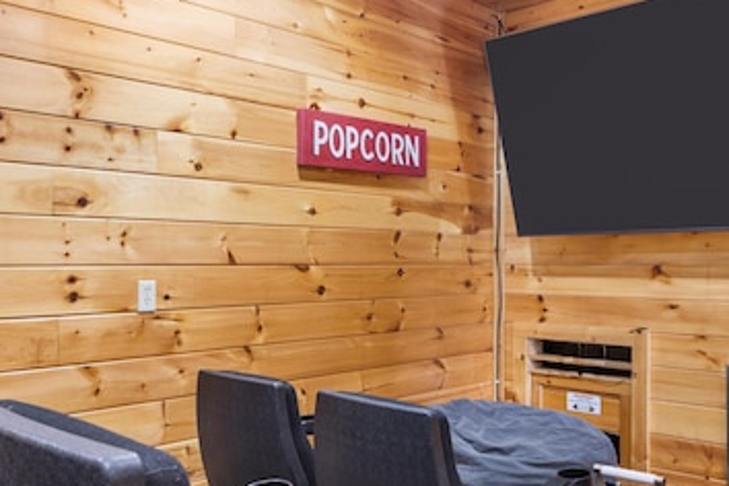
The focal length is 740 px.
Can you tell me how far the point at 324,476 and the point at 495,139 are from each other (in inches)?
117

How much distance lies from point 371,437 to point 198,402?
2.12ft

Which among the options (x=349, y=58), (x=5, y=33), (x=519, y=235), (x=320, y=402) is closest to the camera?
(x=320, y=402)

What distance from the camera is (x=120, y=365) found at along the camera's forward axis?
256cm

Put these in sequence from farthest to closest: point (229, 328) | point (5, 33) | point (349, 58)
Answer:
point (349, 58)
point (229, 328)
point (5, 33)

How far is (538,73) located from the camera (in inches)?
148

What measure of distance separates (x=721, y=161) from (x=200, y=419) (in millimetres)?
2609

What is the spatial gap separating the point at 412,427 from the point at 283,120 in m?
1.88

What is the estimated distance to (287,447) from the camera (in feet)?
6.05

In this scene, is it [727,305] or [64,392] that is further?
[727,305]

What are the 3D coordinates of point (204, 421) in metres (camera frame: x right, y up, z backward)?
(-0.45, -0.50, -2.05)

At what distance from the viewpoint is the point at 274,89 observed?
3133 mm

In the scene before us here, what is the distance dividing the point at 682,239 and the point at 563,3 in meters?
1.47

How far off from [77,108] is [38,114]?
0.14 m

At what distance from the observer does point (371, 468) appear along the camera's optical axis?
1.67m

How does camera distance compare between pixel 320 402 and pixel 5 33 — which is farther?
pixel 5 33

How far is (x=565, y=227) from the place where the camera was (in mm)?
3951

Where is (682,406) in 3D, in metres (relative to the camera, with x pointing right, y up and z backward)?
(1.57, -0.81, -3.74)

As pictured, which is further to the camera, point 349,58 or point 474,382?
point 474,382

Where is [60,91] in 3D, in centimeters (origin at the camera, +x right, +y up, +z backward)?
(-101, 50, -243)

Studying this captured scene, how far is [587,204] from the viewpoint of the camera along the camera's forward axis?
3.85 meters

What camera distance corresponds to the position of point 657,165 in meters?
3.59

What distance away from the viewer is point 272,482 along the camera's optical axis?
1495mm
